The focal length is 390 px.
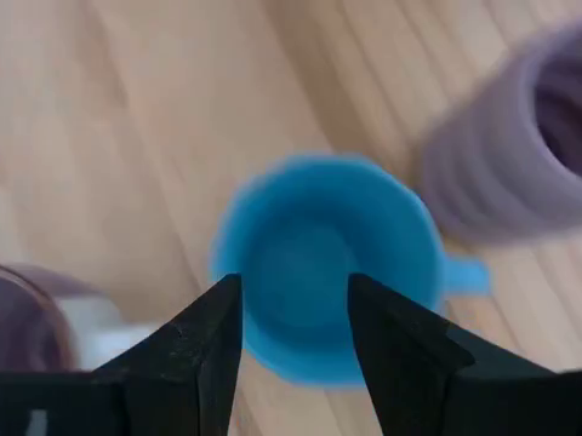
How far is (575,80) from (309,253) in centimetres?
15.1

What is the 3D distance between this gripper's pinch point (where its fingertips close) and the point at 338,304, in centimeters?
10.4

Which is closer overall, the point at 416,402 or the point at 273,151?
the point at 416,402

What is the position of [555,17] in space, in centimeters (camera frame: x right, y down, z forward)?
(18.8, -14.3, 29.3)

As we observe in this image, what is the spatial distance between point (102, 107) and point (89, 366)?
0.601ft

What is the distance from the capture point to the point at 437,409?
6.4cm

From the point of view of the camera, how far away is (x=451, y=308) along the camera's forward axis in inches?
9.70

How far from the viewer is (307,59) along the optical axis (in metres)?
0.271

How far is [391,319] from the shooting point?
79mm

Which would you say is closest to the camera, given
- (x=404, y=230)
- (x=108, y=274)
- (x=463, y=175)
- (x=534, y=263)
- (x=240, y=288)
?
(x=240, y=288)

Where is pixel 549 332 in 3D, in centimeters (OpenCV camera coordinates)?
(15.7, 7.0, 24.9)

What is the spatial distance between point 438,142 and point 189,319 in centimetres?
19.9

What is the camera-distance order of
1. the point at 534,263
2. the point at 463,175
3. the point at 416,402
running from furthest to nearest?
the point at 534,263
the point at 463,175
the point at 416,402

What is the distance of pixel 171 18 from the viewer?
0.884 feet

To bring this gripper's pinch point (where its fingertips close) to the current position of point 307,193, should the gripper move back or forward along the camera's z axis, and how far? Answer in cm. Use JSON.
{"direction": "forward", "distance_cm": 7.1}

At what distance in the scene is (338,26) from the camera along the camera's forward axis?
0.278 m

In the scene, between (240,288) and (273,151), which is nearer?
(240,288)

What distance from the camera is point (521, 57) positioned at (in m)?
0.170

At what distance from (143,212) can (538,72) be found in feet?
0.734

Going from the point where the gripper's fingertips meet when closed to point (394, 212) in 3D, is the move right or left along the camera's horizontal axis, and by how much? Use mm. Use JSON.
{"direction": "right", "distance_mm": 41}

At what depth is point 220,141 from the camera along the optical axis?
255mm

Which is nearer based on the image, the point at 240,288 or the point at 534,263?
the point at 240,288

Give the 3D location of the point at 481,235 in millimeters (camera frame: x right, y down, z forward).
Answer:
(107, 10, 228)

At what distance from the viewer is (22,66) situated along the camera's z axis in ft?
0.833

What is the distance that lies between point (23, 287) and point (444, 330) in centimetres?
13.7

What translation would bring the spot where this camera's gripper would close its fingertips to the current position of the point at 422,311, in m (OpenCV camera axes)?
(0.024, 0.000, -0.028)

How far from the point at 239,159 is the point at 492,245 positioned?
0.163 m
